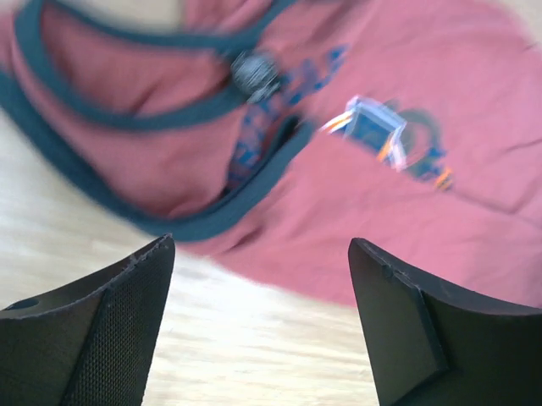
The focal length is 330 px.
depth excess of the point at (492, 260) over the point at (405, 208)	0.062 m
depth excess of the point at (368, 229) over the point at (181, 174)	0.071 m
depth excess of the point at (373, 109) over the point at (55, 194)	0.076 m
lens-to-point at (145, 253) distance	0.122 m
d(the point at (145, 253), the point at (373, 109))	0.237 m
